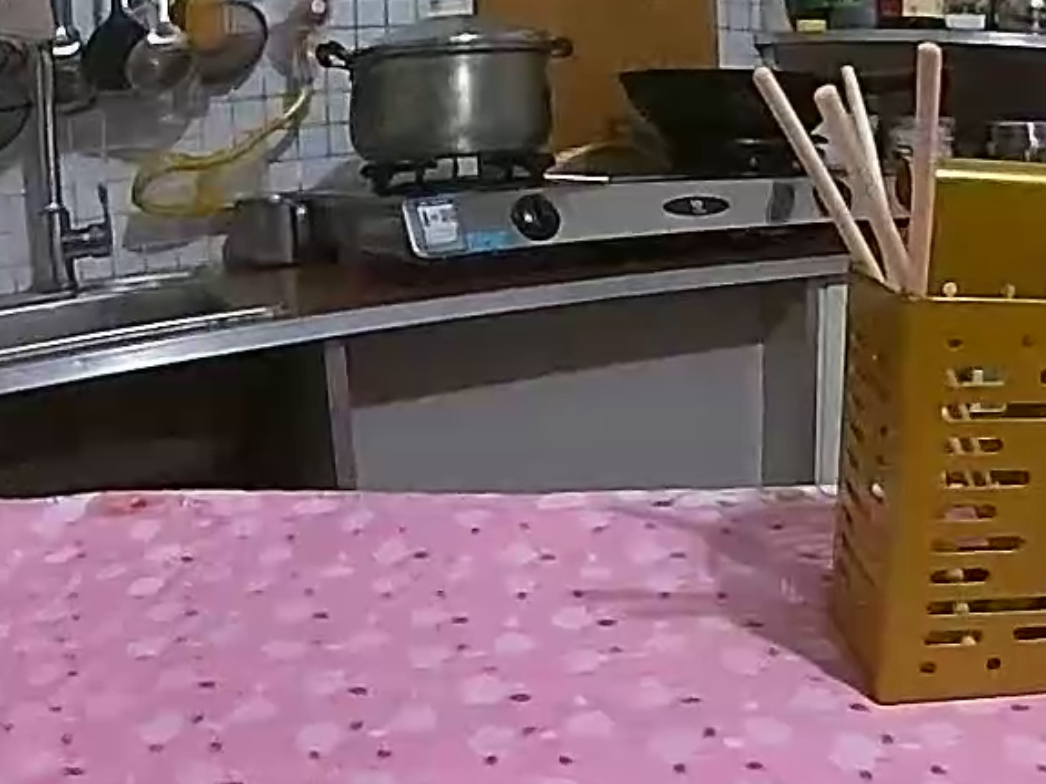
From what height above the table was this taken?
approximately 17.9 cm
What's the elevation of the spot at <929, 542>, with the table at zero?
approximately 5.0 cm
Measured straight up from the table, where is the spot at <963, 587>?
approximately 3.5 cm
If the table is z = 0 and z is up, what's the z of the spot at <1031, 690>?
approximately 0.0 cm
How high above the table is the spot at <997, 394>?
approximately 9.6 cm
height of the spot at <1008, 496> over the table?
approximately 6.4 cm
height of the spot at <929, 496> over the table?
approximately 6.5 cm
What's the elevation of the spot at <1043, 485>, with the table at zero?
approximately 6.8 cm
